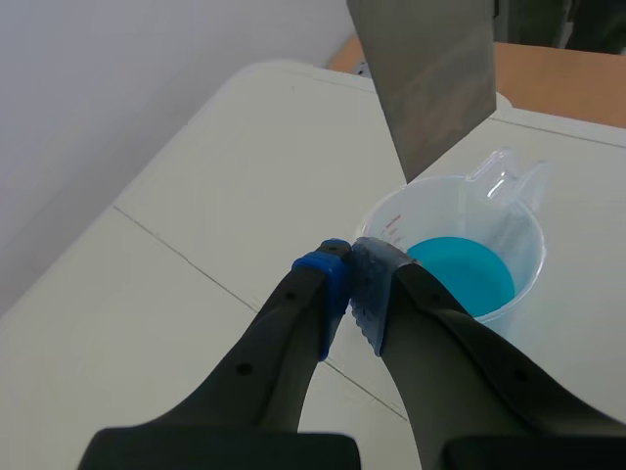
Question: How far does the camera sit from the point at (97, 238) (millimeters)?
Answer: 426 millimeters

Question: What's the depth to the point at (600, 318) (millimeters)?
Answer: 233 millimeters

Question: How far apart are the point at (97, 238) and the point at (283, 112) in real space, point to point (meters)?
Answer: 0.251 meters

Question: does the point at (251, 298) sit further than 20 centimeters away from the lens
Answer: Yep

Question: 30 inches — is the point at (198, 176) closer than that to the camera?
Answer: Yep

